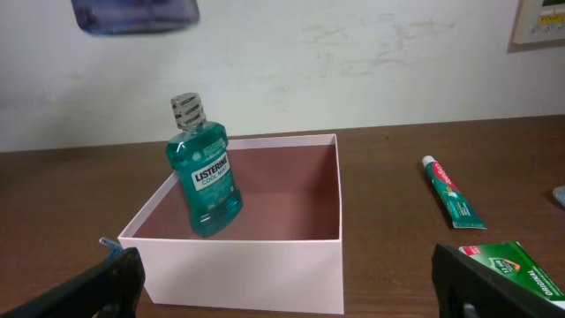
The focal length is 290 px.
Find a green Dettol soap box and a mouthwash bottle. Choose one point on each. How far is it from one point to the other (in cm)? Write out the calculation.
Green Dettol soap box: at (503, 256), depth ≈ 25.5 cm
Mouthwash bottle: at (197, 155), depth ≈ 31.9 cm
Gap across the image ≈ 30.7 cm
Depth gap = 31.9 - 25.5 = 6.4 cm
Distance = sqrt(gap across the image^2 + depth gap^2) = sqrt(30.7^2 + 6.4^2) = 31.4 cm
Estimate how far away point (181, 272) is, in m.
0.254
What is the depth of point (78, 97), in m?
0.665
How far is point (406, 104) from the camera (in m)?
0.578
